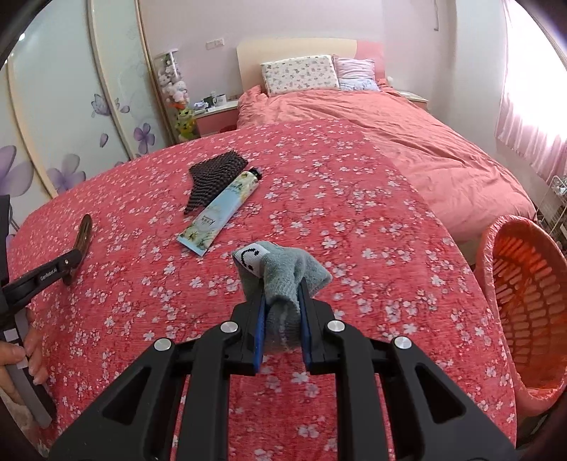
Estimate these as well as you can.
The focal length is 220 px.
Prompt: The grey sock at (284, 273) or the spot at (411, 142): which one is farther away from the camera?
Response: The spot at (411, 142) is the farther one.

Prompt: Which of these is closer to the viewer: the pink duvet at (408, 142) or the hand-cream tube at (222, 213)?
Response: The nearer one is the hand-cream tube.

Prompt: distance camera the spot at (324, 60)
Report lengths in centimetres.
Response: About 153.0cm.

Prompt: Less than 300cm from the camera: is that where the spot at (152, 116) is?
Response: yep

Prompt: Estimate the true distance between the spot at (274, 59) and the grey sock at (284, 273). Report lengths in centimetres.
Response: About 216.1cm apart.

